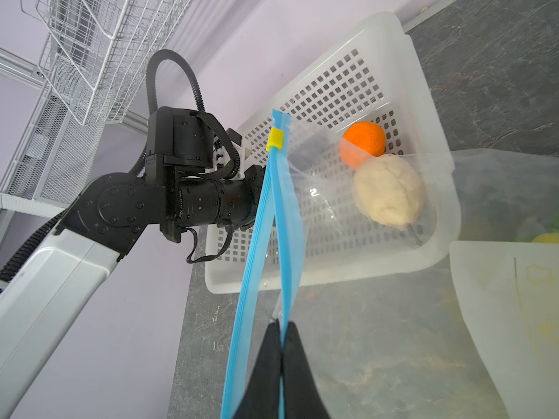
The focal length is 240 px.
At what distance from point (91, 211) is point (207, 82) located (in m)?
0.42

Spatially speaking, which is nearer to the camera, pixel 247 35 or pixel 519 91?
pixel 519 91

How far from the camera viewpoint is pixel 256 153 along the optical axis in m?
0.46

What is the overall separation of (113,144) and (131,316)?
41.8cm

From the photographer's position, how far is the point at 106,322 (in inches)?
21.87

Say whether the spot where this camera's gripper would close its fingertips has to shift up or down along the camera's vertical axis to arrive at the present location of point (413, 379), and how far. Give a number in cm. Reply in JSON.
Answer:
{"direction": "down", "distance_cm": 11.4}

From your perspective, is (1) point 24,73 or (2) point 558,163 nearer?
(2) point 558,163

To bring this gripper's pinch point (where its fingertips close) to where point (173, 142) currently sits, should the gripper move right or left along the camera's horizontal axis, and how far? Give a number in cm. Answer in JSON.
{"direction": "left", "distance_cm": 11.2}

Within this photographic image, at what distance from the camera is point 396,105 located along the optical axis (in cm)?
32.5

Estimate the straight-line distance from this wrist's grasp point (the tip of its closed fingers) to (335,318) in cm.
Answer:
25.1

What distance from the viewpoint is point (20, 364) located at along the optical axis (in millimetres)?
186

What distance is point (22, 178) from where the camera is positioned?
0.48 metres

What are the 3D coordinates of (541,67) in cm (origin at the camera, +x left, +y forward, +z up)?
(-25.8, 22.6, 13.1)

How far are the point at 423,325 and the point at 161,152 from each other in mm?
318

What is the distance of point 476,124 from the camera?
0.25m

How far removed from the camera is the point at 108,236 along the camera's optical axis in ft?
0.69

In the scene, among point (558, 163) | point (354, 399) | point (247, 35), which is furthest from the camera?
point (247, 35)

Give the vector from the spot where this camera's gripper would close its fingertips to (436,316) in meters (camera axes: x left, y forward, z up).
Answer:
(-0.160, 0.145, -0.054)

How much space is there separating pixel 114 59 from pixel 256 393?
0.36 m

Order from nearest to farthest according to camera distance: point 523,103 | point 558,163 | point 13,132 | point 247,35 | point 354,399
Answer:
point 558,163 < point 523,103 < point 354,399 < point 247,35 < point 13,132

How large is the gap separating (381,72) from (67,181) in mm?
539

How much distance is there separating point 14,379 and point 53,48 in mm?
511

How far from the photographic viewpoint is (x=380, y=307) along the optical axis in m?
0.28

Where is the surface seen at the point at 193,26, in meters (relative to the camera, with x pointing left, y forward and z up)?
(0.154, 0.411, 0.308)

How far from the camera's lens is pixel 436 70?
300 millimetres

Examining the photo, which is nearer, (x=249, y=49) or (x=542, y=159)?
(x=542, y=159)

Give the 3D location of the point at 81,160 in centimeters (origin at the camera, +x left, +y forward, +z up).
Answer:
(37.2, 43.9, 8.7)
